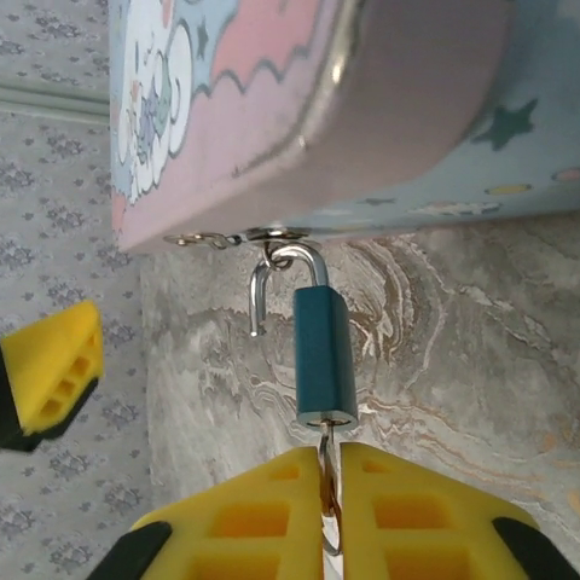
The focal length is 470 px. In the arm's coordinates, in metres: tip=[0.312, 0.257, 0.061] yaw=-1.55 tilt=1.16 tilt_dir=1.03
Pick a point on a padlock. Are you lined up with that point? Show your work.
Padlock: at (325, 357)
Spot straight below the gripper: (499, 438)
Gap right in the picture: about 0.005 m (measured parallel to the ground, though from here the point appears left of the landing spot)
Gap up in the picture: about 0.022 m
Picture right, in the arm's axes = (cos(yaw), sin(yaw)) = (cos(-1.55), sin(-1.55)) = (0.021, -1.000)
Picture up, in the arm's axes = (-sin(yaw), cos(yaw)) = (1.000, 0.021)
Move = gap right * picture right + gap up * picture up = 0.005 * (0.021, -1.000) + 0.022 * (1.000, 0.021) = (0.022, -0.005) m
Goal = tip + move = (0.312, 0.257) + (0.022, -0.005) = (0.334, 0.252) m
Length of the move = sqrt(0.022^2 + (-0.005)^2) = 0.023 m
Lined up (within 0.02 m)? 0.023 >= 0.02, so no
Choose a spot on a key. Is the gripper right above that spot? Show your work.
Key: at (326, 465)
Spot straight below the gripper: (499, 438)
Gap right in the picture: about 0.008 m (measured parallel to the ground, though from here the point appears left of the landing spot)
Gap up in the picture: about 0.003 m
Picture right, in the arm's axes = (cos(yaw), sin(yaw)) = (cos(-1.55), sin(-1.55)) = (0.021, -1.000)
Picture up, in the arm's axes = (-sin(yaw), cos(yaw)) = (1.000, 0.021)
Move = gap right * picture right + gap up * picture up = 0.008 * (0.021, -1.000) + 0.003 * (1.000, 0.021) = (0.003, -0.008) m
Goal = tip + move = (0.312, 0.257) + (0.003, -0.008) = (0.315, 0.249) m
Length of the move = sqrt(0.003^2 + (-0.008)^2) = 0.009 m
Lined up (within 0.02 m)? 0.009 < 0.02, so yes
